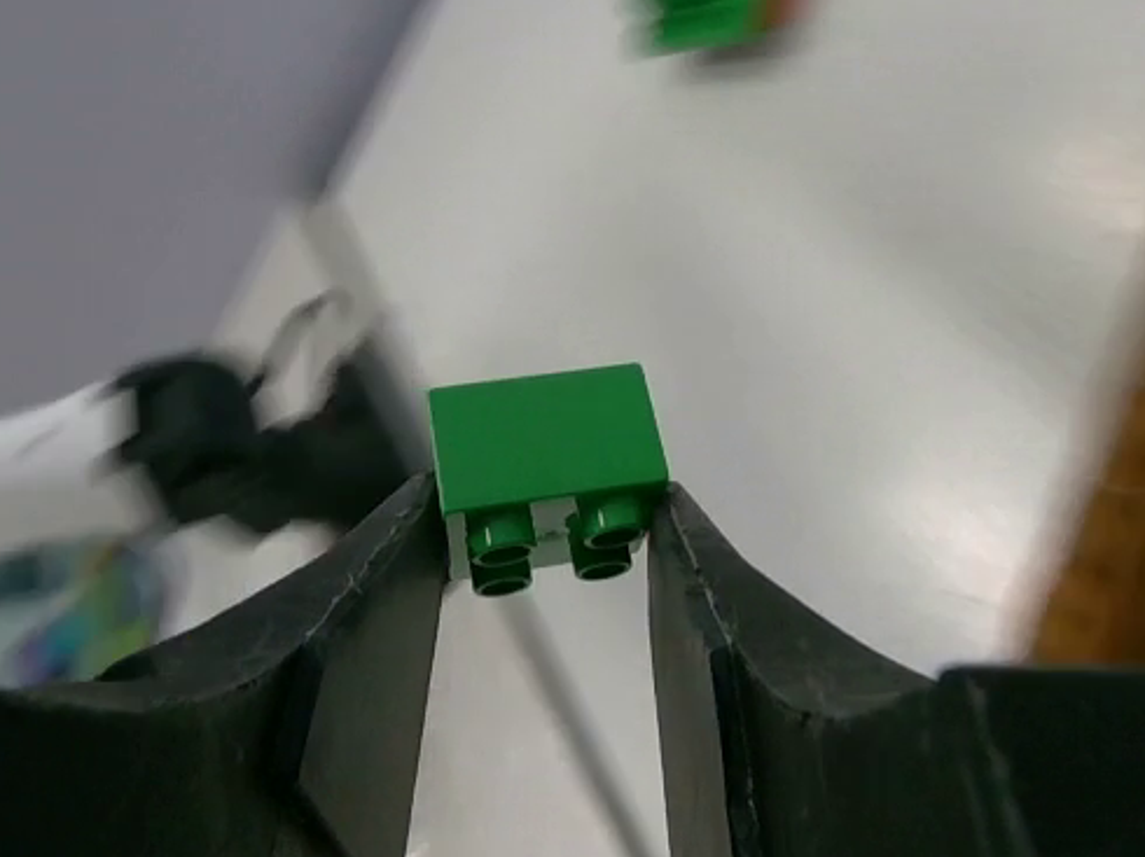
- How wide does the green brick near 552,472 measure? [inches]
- The width of the green brick near 552,472 is 1.3 inches.
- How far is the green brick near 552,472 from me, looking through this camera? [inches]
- The green brick near 552,472 lies at roughly 5.1 inches from the camera.
